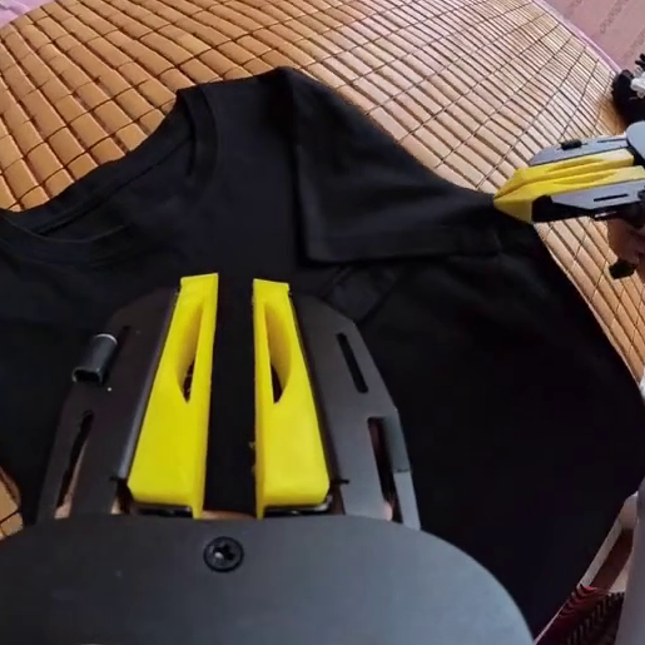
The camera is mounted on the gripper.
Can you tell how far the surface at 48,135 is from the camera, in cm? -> 21.0 centimetres
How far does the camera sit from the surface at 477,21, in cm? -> 42.0 centimetres
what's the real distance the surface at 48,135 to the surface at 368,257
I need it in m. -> 0.289 metres
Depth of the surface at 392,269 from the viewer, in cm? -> 24.9 centimetres
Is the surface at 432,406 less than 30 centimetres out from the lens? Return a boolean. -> true
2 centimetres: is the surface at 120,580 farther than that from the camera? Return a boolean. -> true
